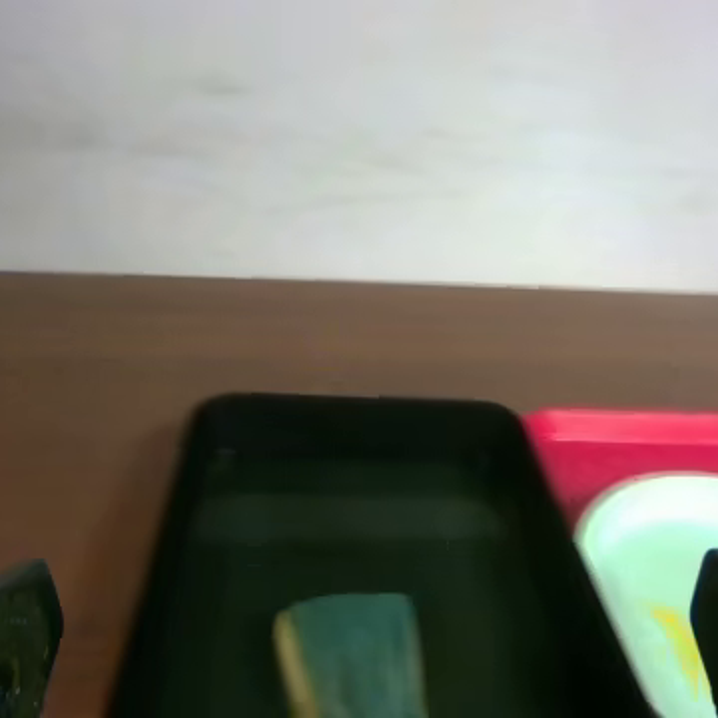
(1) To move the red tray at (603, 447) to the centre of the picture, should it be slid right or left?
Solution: left
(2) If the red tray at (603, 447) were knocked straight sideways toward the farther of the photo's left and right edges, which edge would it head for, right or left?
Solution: left
